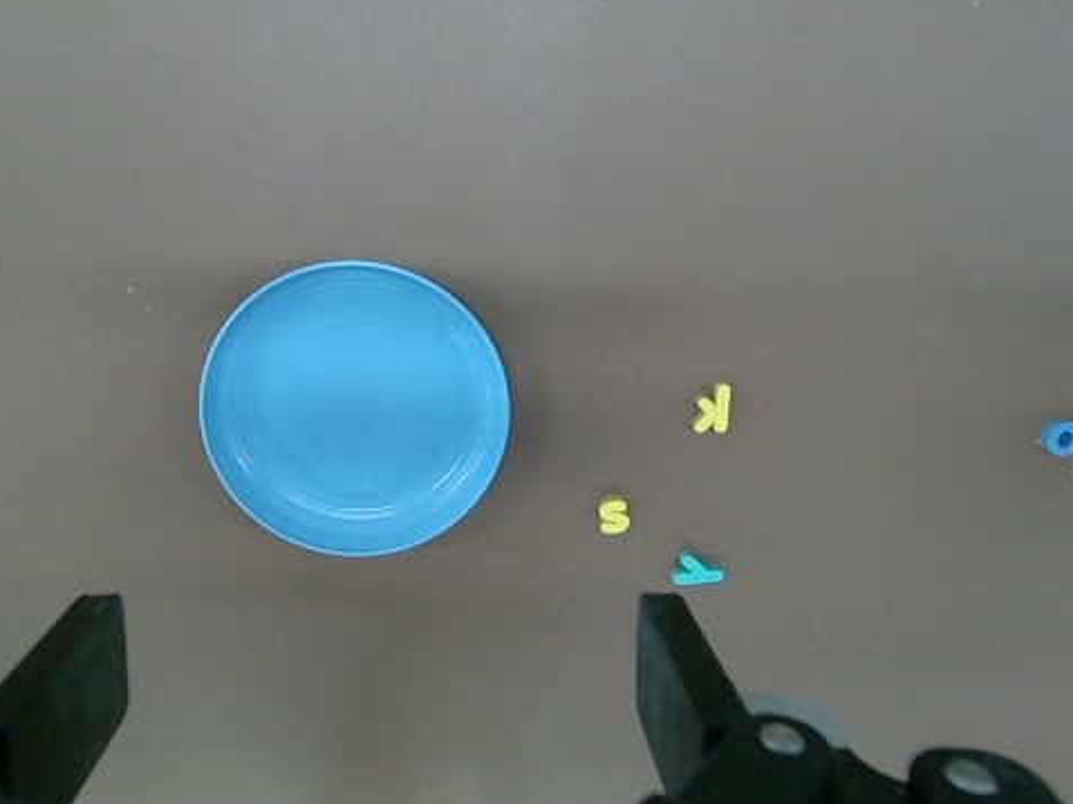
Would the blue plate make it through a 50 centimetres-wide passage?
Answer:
Yes
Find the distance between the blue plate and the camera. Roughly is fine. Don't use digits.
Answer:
Fifty-seven centimetres
